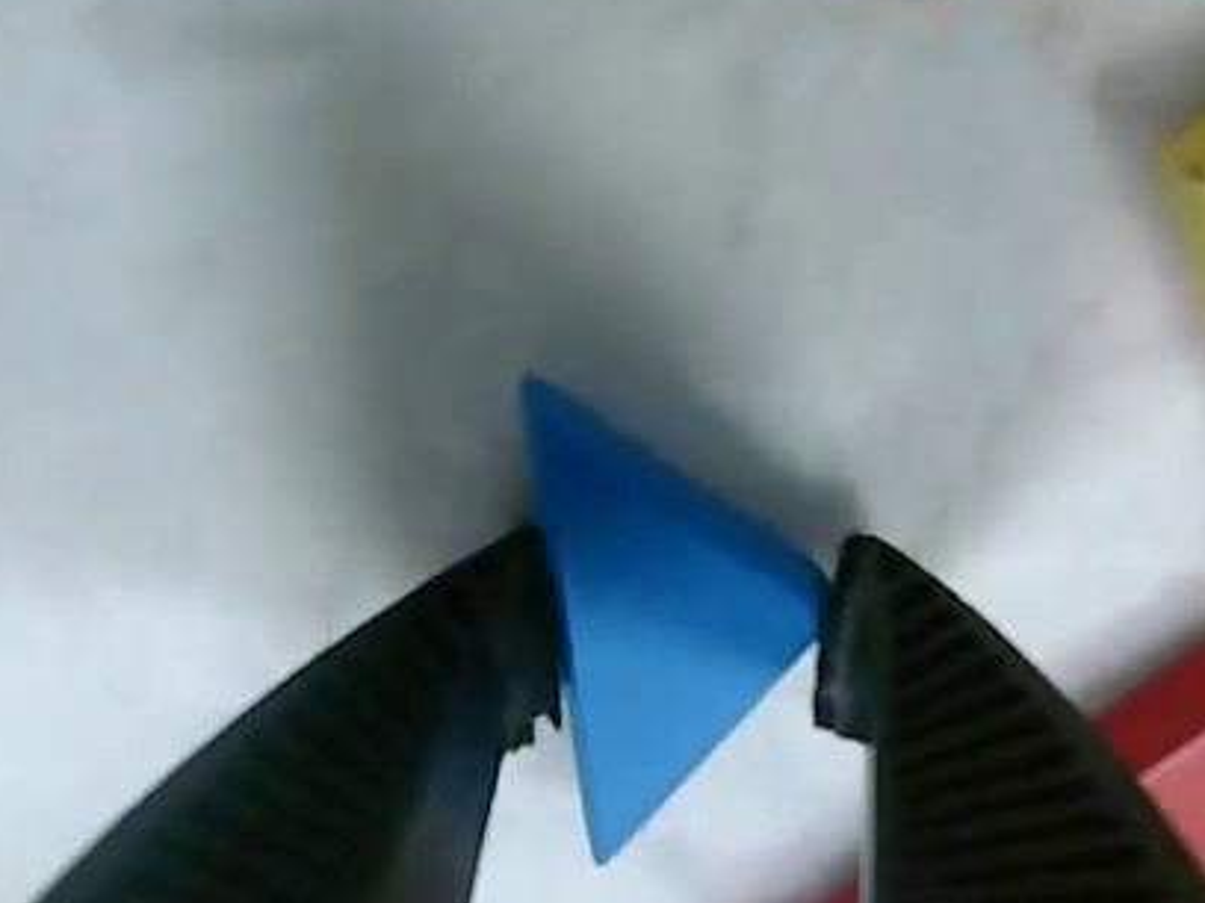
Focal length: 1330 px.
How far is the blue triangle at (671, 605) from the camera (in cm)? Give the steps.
True span ≈ 2.3 cm
Opposite edges: (561, 623), (826, 581)
Apparent span = √((826 − 561)² + (623 − 581)²) = 268 px
Distance = focal length × true span ÷ apparent span = 1330 × 2.3 ÷ 268 = 11.4 cm
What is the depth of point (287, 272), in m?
0.101
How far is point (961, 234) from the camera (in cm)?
10.9
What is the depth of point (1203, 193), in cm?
10.3
